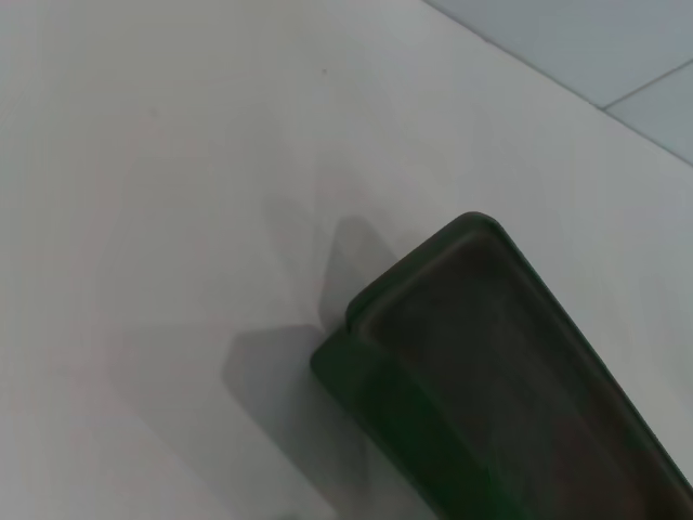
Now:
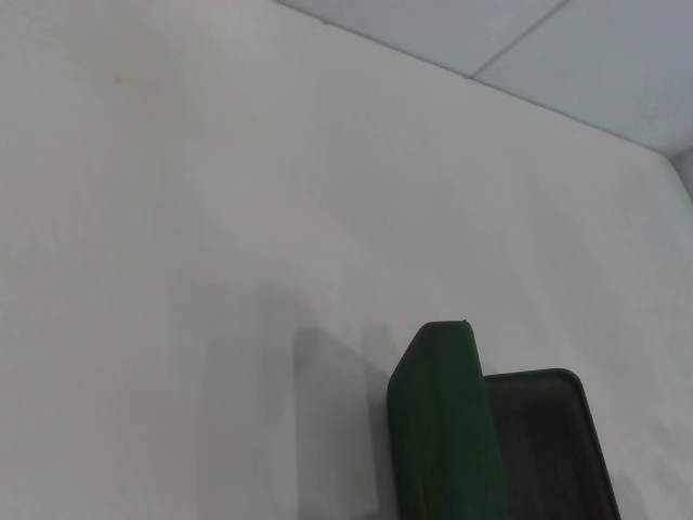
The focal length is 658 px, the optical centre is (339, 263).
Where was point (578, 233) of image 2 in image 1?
[685, 275]
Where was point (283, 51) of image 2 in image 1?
[451, 62]
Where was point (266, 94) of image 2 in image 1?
[435, 99]
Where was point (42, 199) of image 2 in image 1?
[267, 162]
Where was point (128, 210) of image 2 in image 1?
[326, 183]
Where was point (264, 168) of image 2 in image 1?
[428, 165]
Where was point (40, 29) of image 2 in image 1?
[273, 16]
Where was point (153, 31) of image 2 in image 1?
[354, 30]
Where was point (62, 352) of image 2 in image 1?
[273, 292]
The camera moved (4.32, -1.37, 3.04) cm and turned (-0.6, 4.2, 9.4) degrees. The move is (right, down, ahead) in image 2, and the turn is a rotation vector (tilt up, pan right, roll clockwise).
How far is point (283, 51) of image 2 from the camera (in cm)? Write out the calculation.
In image 1: (451, 62)
Lens distortion: small
Without the rotation = (451, 62) rotated by (0.6, -4.2, -9.4) degrees = (368, 44)
Parallax in x = 368 − 283 = 85 px
Pixels from centre = 368 − 339 = 29 px
Depth = (focal length × move right − pixels from centre × move ahead) / parallax = (658 × 4.32 − 29 × 3.04) / 85 = (2842.56 − 88.16) / 85 = 2754.4 / 85 = 32.4 cm
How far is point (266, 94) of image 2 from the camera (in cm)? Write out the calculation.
In image 1: (435, 99)
Lens distortion: small
Without the rotation = (435, 99) rotated by (0.6, -4.2, -9.4) degrees = (358, 83)
Parallax in x = 358 − 266 = 92 px
Pixels from centre = 358 − 339 = 19 px
Depth = (focal length × move right − pixels from centre × move ahead) / parallax = (658 × 4.32 − 19 × 3.04) / 92 = (2842.56 − 57.76) / 92 = 2784.8 / 92 = 30.3 cm
